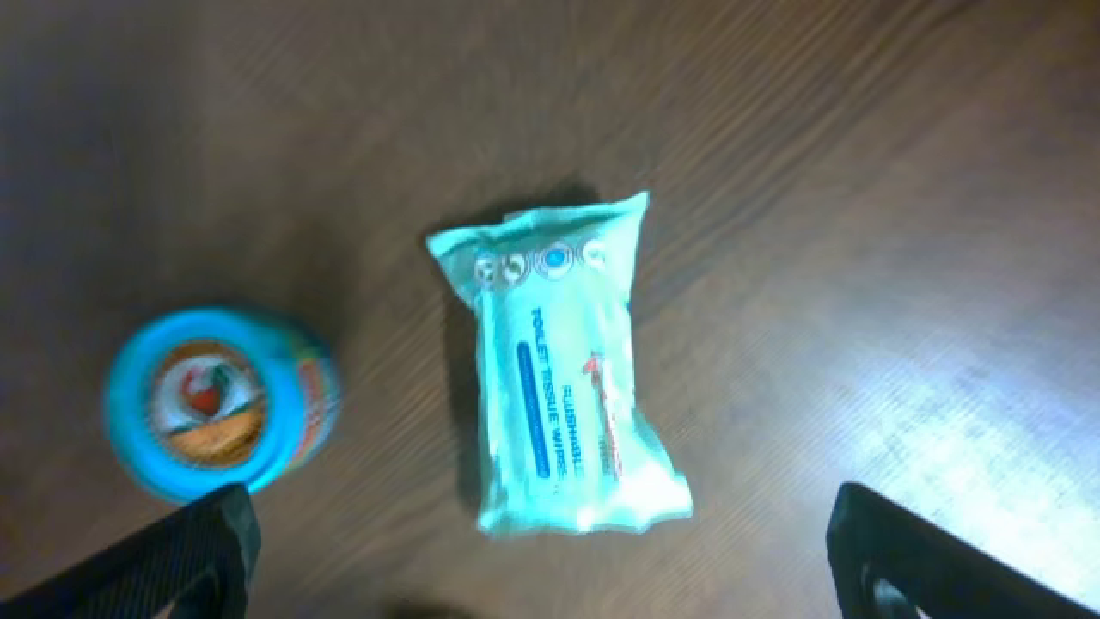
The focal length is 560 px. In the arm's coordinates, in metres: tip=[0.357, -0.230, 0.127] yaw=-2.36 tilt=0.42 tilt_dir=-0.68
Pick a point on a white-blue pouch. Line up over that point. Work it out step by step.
White-blue pouch: at (578, 475)
Where the gripper would land: (561, 404)
Offset right in the picture ≈ 0.006 m
Offset up in the picture ≈ -0.026 m
Picture right, in the arm's axes = (cos(yaw), sin(yaw)) = (cos(-2.36), sin(-2.36)) = (-0.710, -0.704)
Picture up, in the arm's axes = (-sin(yaw), cos(yaw)) = (0.704, -0.710)
Move = offset right * picture right + offset up * picture up = 0.006 * (-0.710, -0.704) + (-0.026) * (0.704, -0.710) = (-0.023, 0.014) m
New position = tip + move = (0.357, -0.230) + (-0.023, 0.014) = (0.334, -0.216) m
Length of the move = sqrt((-0.023)^2 + 0.014^2) = 0.027 m
Lined up before the move (within 0.02 m)? 0.027 >= 0.02, so no
